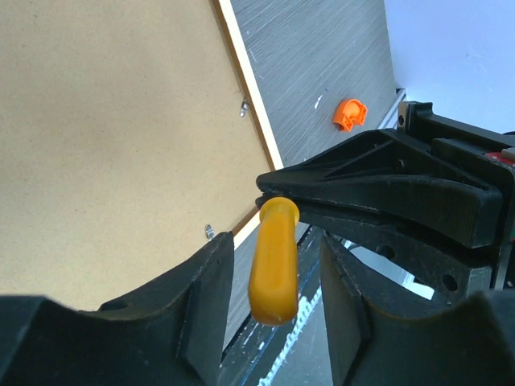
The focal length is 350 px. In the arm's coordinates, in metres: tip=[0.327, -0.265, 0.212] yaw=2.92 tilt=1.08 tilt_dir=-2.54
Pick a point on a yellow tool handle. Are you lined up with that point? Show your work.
Yellow tool handle: pixel (272, 289)
Where the gripper would land if lowered straight down: (84, 193)
Offset right in the picture ≈ -0.032 m, after correcting for the viewing angle (in raw pixels, the point is right of the landing spot)
Offset up in the picture ≈ -0.005 m
Picture right, in the arm's axes = (cos(yaw), sin(yaw)) = (cos(2.92), sin(2.92)) = (-0.976, 0.220)
Picture up, in the arm's axes = (-sin(yaw), cos(yaw)) = (-0.220, -0.976)
Move = offset right × picture right + offset up × picture up = -0.032 × (-0.976, 0.220) + (-0.005) × (-0.220, -0.976) = (0.032, -0.002) m
New position = tip + move = (0.327, -0.265) + (0.032, -0.002) = (0.359, -0.267) m
Length of the move = √(0.032² + (-0.002)²) = 0.032 m
Lined up (within 0.02 m)? 0.032 ≥ 0.02, so no
